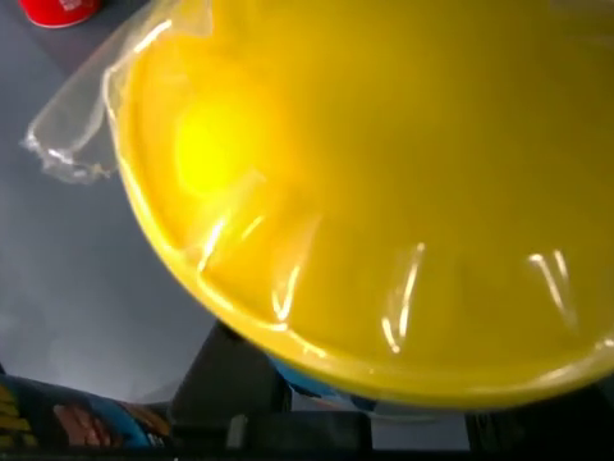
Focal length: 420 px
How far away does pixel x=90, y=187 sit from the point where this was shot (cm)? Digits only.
31
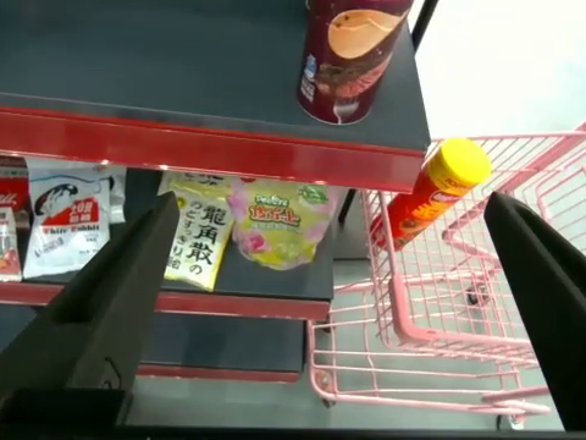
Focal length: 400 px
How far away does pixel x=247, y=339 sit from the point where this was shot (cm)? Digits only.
104
